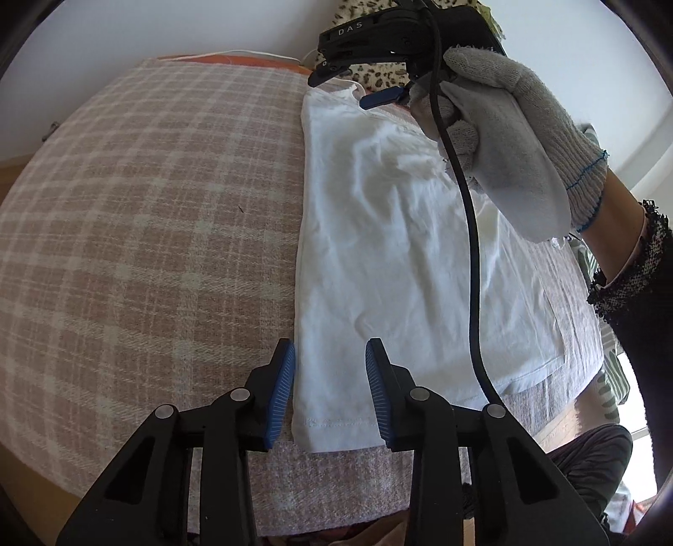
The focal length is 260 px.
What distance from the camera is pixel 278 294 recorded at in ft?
0.50

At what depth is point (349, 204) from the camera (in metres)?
0.21

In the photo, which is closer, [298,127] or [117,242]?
[117,242]

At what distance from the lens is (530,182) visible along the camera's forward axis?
0.11 metres

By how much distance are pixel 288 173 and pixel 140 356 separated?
0.581ft

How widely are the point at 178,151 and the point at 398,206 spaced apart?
20.5 centimetres

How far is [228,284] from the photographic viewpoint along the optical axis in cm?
14.3

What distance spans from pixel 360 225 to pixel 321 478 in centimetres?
17.9

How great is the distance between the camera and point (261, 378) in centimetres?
8.7

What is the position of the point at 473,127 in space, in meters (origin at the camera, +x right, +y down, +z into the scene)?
(0.088, -0.094, 0.122)

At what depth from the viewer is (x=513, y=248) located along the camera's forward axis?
30.1 centimetres

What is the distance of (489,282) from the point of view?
0.23 meters

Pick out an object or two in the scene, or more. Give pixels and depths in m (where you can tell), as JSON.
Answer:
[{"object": "pink-and-beige plaid blanket", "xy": [147, 231], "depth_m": 0.137}, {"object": "black cable", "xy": [474, 251]}]

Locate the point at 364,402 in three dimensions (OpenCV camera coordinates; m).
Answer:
(0.019, 0.071, 0.138)

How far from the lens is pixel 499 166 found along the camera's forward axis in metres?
0.12

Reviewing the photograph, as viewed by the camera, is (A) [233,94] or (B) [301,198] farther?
(A) [233,94]

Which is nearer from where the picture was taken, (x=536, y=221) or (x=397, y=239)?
(x=536, y=221)

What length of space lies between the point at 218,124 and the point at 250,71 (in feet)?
0.67
